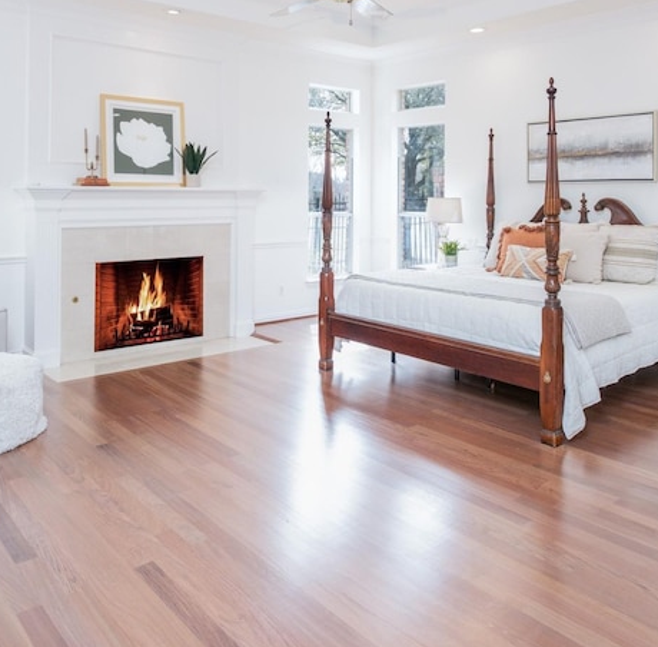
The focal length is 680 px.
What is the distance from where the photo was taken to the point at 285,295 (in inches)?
301

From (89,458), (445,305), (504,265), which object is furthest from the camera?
(504,265)

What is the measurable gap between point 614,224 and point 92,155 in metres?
4.47

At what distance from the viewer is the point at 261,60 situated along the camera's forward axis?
7.07 meters

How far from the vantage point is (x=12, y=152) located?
5485 millimetres

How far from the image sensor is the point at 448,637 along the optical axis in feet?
6.92

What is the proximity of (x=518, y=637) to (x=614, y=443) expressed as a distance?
2.07 meters

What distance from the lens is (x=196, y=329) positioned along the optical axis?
21.6 ft

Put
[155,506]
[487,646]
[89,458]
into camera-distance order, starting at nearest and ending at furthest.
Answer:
[487,646]
[155,506]
[89,458]

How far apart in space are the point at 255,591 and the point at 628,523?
5.30 ft

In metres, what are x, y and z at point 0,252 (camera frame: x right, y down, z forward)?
(-2.69, -0.58, 5.51)

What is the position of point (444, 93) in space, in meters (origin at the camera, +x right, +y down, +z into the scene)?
(1.23, -2.46, 7.47)

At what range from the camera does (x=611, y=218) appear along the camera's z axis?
5.93 metres

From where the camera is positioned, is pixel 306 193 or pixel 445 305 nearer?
pixel 445 305

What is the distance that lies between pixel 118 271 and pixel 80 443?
2.53 metres

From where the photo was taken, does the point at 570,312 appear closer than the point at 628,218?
Yes

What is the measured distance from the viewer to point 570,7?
563 cm

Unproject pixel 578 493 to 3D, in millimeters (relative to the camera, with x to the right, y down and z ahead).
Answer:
(1162, 792, 3208)

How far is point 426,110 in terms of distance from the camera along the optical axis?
7621 mm

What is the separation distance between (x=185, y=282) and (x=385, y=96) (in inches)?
133

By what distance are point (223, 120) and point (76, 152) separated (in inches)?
60.4

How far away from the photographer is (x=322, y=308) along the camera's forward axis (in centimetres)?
549
